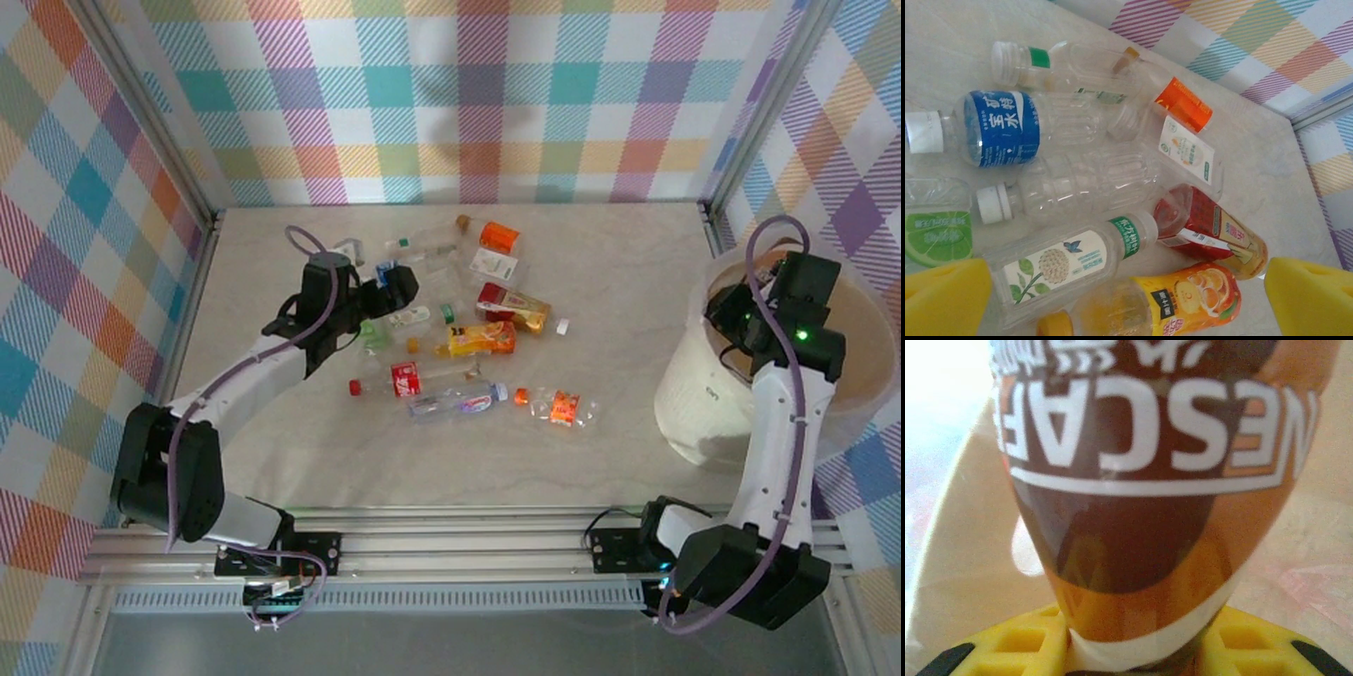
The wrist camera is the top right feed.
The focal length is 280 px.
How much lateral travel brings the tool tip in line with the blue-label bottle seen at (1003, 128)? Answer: left 9.4 cm
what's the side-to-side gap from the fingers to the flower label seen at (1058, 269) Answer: left 4.8 cm
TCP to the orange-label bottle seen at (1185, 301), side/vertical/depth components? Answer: right 5.4 cm; down 14.3 cm; forward 10.1 cm
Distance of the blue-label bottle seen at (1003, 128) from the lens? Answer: about 21.1 cm
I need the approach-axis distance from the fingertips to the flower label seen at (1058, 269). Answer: about 7.7 cm
